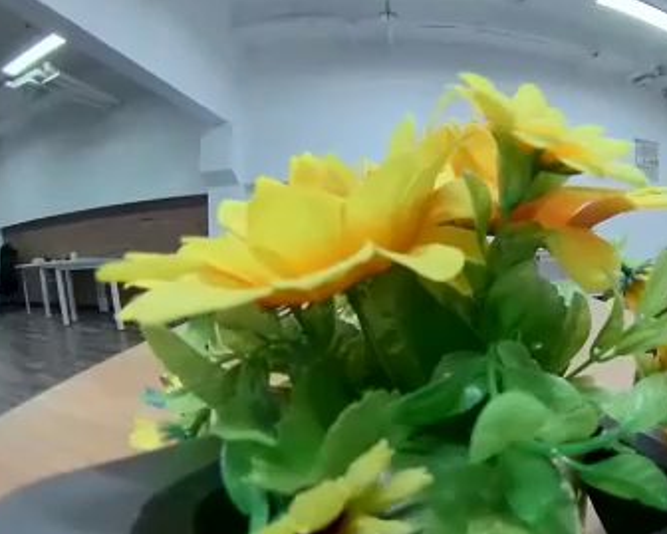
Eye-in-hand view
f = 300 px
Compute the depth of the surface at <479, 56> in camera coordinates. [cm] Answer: 267.3 centimetres.
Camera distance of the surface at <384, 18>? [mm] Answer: 2351 millimetres.
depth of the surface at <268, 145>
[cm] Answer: 334.3 centimetres.
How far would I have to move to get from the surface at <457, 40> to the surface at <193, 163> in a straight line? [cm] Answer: 331.7 centimetres.
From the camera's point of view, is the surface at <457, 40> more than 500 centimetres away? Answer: No.
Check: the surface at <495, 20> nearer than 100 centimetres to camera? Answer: No.
